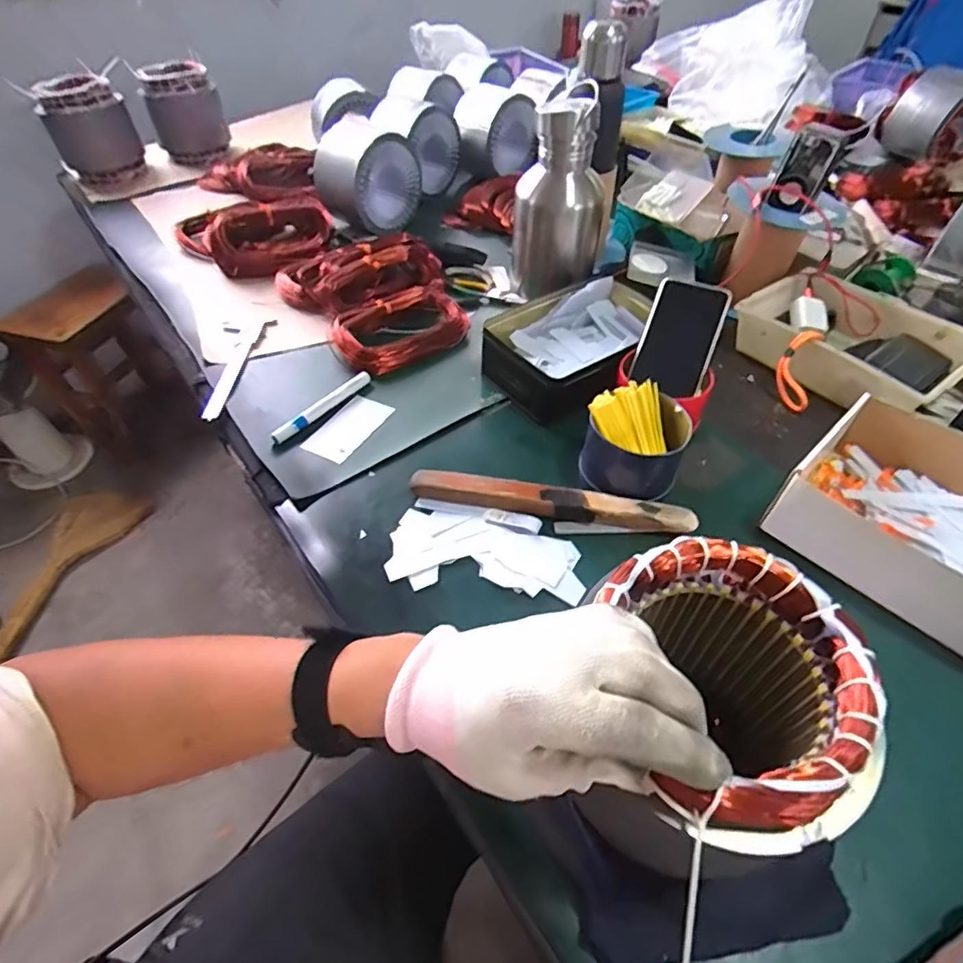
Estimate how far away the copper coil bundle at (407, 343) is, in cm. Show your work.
Opposite edges: (338, 354), (459, 306)
Physical span across the view ≈ 17.7 cm
Span in pixels = √((459 − 338)² + (354 − 306)²) = 130 px
Focal length ≈ 540 px
Distance from the camera = focal length × physical span ÷ span in pixels = 540 × 17.7 ÷ 130 = 73.5 cm
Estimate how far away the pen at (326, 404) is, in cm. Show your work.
Opposite edges: (272, 442), (369, 375)
Physical span across the view ≈ 14.0 cm
Span in pixels = √((369 − 272)² + (442 − 375)²) = 118 px
Distance from the camera = focal length × physical span ÷ span in pixels = 540 × 14.0 ÷ 118 = 64.1 cm
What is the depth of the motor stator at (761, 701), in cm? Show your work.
Opposite edges: (722, 538), (722, 876)
Physical span across the view ≈ 19.5 cm
Span in pixels = 876 − 538 = 338 px
Distance from the camera = focal length × physical span ÷ span in pixels = 540 × 19.5 ÷ 338 = 31.2 cm
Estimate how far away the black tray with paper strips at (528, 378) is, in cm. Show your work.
Opposite edges: (481, 371), (651, 306)
Physical span across the view ≈ 22.7 cm
Span in pixels = √((651 − 481)² + (371 − 306)²) = 182 px
Distance from the camera = focal length × physical span ÷ span in pixels = 540 × 22.7 ÷ 182 = 67.4 cm
